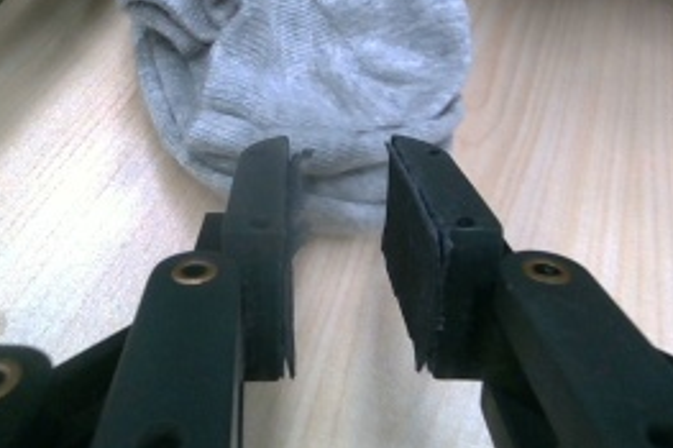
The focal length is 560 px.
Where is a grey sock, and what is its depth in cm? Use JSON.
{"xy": [310, 52], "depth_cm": 11.1}
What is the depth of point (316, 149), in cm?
10.2
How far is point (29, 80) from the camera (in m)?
0.136
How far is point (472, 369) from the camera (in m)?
0.075
